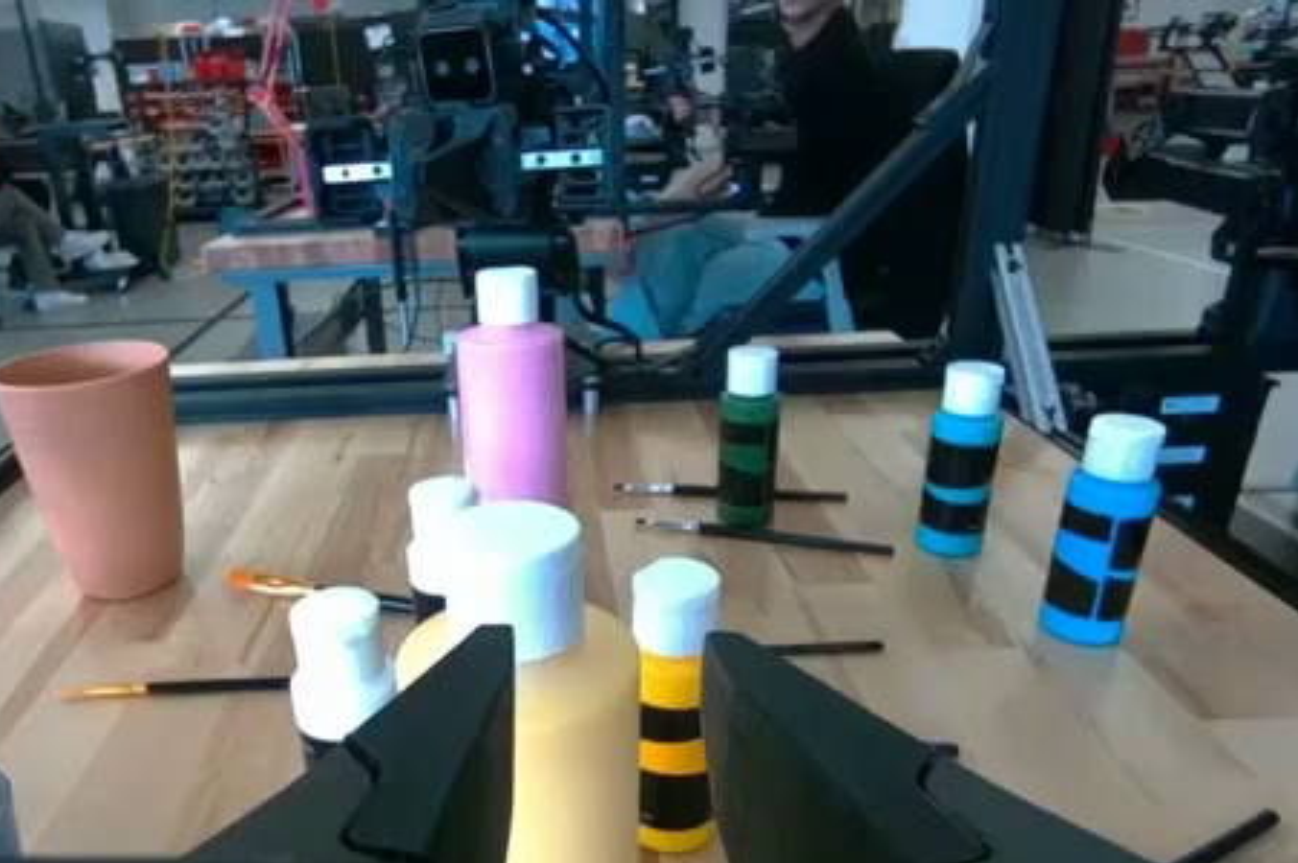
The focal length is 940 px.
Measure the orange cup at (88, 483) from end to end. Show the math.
Physical span ≈ 13.4 cm
Edge pixels: (75, 347), (99, 596)
Span in pixels = sqrt((99 - 75)^2 + (596 - 347)^2) = 250 px
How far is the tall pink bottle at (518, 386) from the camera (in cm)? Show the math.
Physical span ≈ 4.8 cm
Edge pixels: (459, 386), (565, 386)
Span in pixels = 565 - 459 = 106 px
Distance = focal length * physical span / span in pixels = 940 * 4.8 / 106 = 42.6 cm
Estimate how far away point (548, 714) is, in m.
0.168
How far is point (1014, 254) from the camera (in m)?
0.690
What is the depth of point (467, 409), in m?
0.432
